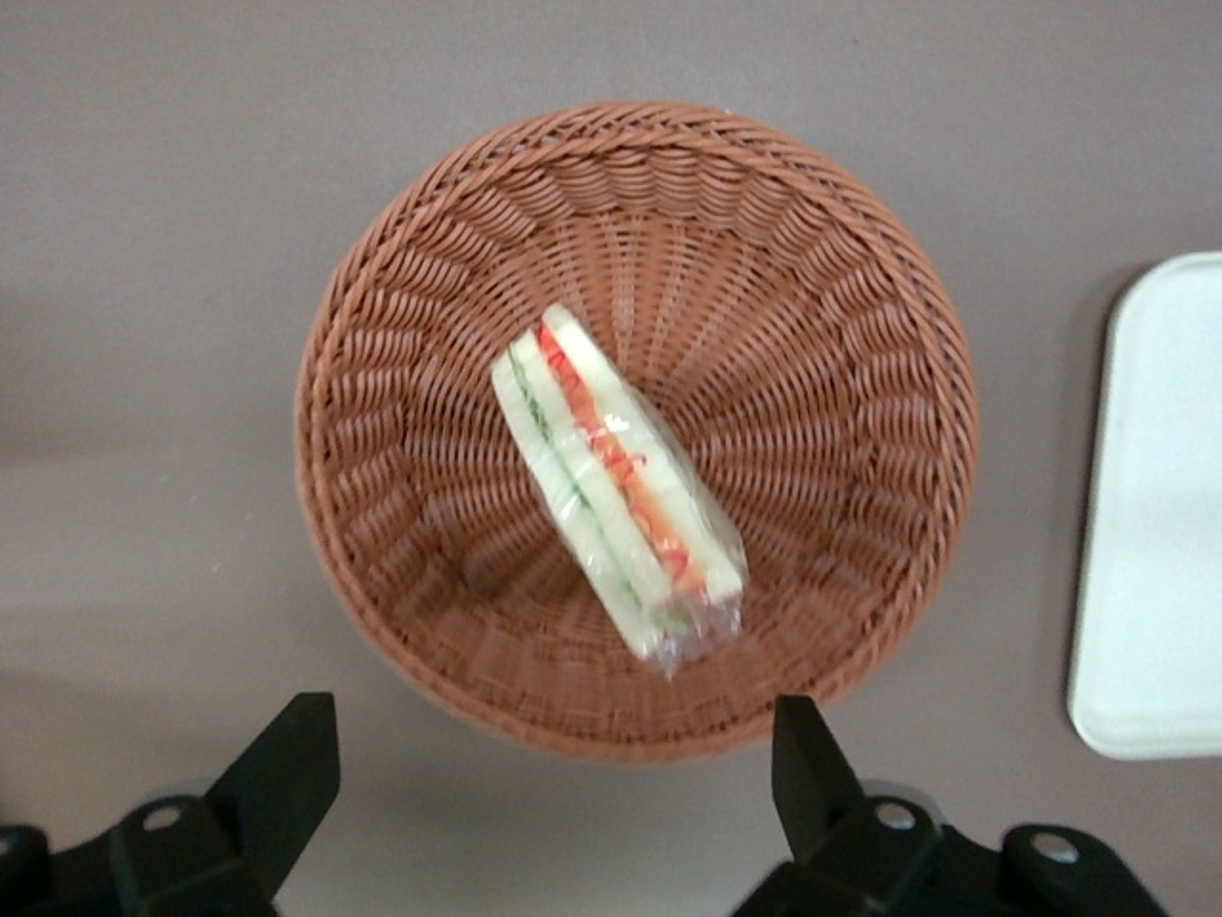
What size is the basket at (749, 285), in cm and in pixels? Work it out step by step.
Real size ≈ 28.5 cm
Edge pixels: (296, 432), (974, 432)
Apparent size = 974 − 296 = 678 px
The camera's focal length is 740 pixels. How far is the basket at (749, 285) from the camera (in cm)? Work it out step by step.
Distance = focal length × real size / apparent size = 740 × 28.5 / 678 = 31.1 cm
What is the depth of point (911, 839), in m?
0.098
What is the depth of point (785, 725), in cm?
13.5
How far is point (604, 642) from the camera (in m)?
0.385
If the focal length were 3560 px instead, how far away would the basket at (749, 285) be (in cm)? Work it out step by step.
Distance = focal length × real size / apparent size = 3560 × 28.5 / 678 = 149.6 cm
